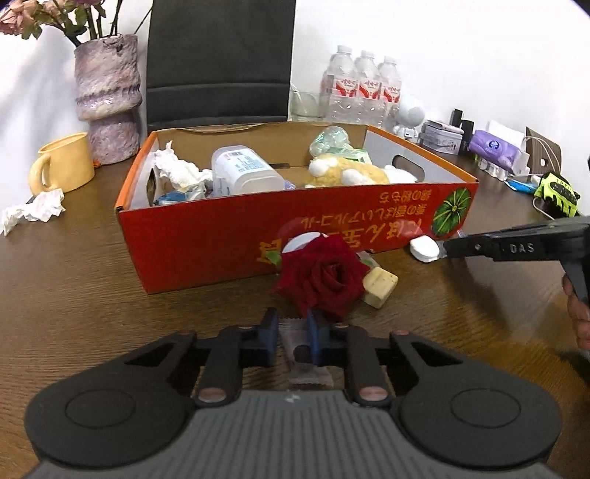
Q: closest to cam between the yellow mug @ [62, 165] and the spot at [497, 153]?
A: yellow mug @ [62, 165]
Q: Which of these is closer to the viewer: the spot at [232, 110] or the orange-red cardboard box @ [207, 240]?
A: orange-red cardboard box @ [207, 240]
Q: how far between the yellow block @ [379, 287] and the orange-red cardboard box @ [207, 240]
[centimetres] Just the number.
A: 12.3
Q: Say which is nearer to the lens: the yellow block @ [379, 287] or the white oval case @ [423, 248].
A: yellow block
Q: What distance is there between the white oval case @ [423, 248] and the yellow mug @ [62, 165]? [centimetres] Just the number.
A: 48.7
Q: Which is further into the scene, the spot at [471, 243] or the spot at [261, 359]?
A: spot at [471, 243]
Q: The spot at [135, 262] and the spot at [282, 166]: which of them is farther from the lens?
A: spot at [282, 166]
